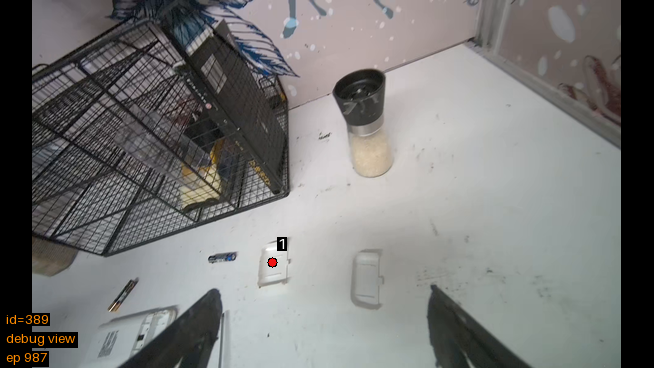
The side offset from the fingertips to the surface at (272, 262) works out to 6.9 centimetres left.
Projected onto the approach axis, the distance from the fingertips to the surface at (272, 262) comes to 14.6 centimetres.
